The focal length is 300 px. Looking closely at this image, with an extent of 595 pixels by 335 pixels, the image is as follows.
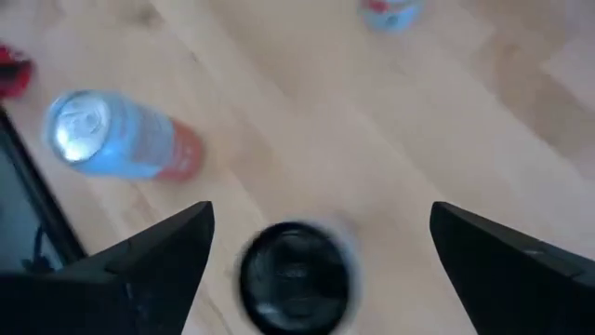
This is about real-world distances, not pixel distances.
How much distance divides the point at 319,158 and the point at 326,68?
0.305ft

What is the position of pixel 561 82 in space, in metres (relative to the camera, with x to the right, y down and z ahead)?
(0.234, -0.075, 0.265)

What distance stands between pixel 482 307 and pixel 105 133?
0.231 m

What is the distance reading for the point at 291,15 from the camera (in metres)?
0.324

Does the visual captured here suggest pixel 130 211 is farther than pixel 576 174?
Yes

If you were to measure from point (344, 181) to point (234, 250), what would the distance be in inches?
5.07

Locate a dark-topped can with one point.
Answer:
[296,277]

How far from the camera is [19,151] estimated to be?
373mm

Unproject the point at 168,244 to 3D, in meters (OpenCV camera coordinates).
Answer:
(-0.031, 0.019, 0.074)

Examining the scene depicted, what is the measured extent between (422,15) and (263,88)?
6.84 inches

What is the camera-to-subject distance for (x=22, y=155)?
0.372 metres

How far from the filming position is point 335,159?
296mm

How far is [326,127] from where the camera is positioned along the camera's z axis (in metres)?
0.301

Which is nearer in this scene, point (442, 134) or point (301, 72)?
point (442, 134)

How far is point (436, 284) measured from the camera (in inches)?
10.42

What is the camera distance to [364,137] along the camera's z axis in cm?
29.2

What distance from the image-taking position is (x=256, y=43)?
0.328 m

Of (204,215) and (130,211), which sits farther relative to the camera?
(130,211)
